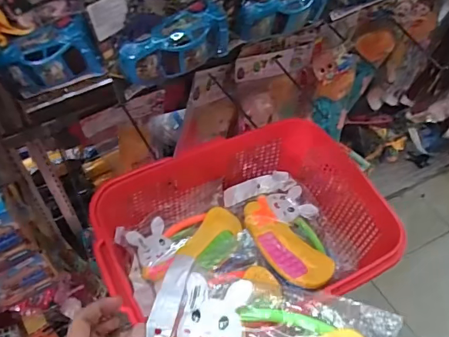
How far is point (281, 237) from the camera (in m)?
0.710
